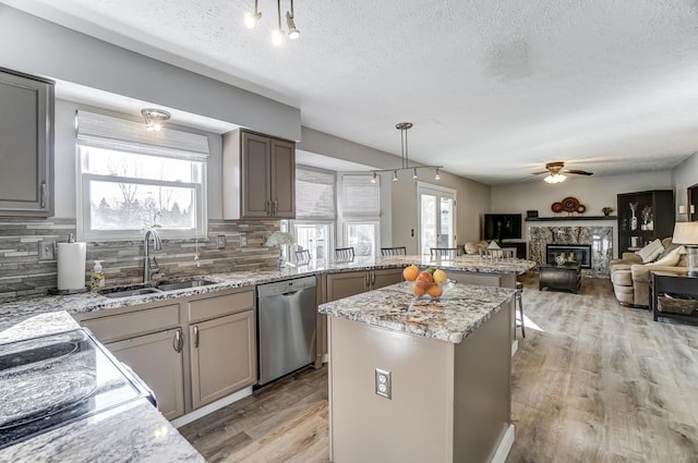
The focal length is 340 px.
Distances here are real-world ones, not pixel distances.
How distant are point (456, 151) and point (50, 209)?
16.2 feet

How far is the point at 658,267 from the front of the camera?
4.85m

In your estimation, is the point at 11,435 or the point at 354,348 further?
the point at 354,348

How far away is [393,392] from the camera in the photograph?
5.03 ft

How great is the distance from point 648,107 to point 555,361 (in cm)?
271

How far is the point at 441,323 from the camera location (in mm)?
1442

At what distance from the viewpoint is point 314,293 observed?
3.12 m

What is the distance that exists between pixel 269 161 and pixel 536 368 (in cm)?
312

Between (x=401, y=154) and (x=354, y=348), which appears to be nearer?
(x=354, y=348)

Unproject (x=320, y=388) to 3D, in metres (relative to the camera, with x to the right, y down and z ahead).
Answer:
(-0.24, 1.28, 2.77)

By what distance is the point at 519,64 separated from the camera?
252 cm

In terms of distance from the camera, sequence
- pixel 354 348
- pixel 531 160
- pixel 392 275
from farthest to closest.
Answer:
1. pixel 531 160
2. pixel 392 275
3. pixel 354 348

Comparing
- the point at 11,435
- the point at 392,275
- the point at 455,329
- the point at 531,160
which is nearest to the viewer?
the point at 11,435

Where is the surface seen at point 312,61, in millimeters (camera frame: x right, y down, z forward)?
(-262, -1219, 2432)

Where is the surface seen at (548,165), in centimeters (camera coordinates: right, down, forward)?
(364, -122, 621)

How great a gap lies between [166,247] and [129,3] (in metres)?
1.68

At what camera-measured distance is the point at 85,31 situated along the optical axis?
202cm

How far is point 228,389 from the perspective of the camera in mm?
2479

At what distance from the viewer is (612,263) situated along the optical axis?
6.63 metres

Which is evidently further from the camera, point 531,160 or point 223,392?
point 531,160

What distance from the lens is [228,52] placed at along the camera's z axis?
7.52 feet

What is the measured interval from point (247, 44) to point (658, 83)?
3337 mm

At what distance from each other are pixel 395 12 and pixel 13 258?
2.70 m
